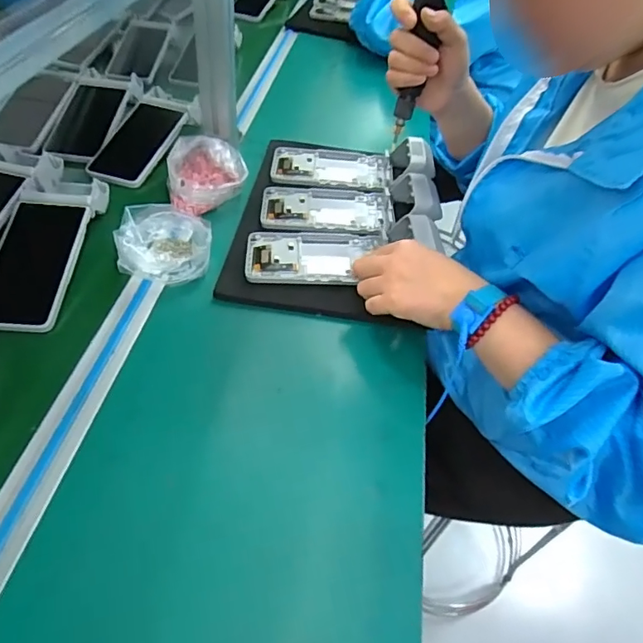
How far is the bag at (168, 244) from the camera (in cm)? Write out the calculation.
Edge pixels: (113, 240), (212, 240)
Physical size ≈ 11.3 cm
Size in pixels = 212 − 113 = 99 px
Focal length ≈ 500 px
Depth = focal length × physical size / size in pixels = 500 × 11.3 / 99 = 57.1 cm
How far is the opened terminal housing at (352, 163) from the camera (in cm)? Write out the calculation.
Edge pixels: (269, 172), (434, 162)
Physical size ≈ 23.1 cm
Size in pixels = √((434 − 269)² + (172 − 162)²) = 165 px
Depth = focal length × physical size / size in pixels = 500 × 23.1 / 165 = 70.0 cm
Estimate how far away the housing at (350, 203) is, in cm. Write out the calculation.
Edge pixels: (259, 216), (438, 200)
Physical size ≈ 22.7 cm
Size in pixels = √((438 − 259)² + (216 − 200)²) = 180 px
Depth = focal length × physical size / size in pixels = 500 × 22.7 / 180 = 63.1 cm
